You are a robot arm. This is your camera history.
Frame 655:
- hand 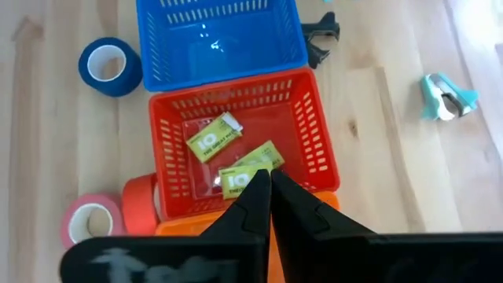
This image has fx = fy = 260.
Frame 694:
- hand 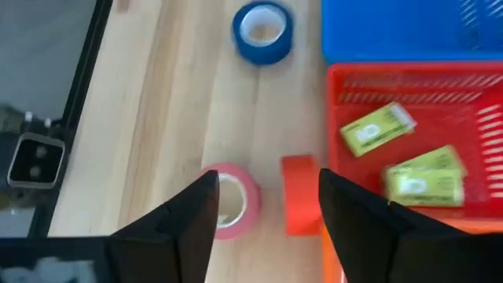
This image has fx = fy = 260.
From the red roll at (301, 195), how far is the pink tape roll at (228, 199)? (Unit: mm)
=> Best guess: 81mm.
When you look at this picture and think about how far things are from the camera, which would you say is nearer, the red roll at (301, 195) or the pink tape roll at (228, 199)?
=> The red roll is closer to the camera.
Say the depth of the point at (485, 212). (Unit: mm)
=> Somewhere near 195mm.
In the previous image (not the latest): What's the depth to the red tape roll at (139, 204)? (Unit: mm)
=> The depth is 219mm.
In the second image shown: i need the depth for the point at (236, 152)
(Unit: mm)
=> Its depth is about 246mm.
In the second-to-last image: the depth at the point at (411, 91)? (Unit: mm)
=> Close to 288mm.
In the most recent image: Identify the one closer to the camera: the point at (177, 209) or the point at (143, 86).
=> Going with the point at (177, 209).
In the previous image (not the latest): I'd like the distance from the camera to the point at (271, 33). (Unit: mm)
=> The point at (271, 33) sits about 298mm away.
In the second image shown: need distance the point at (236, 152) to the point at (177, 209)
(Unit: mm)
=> Approximately 176mm.
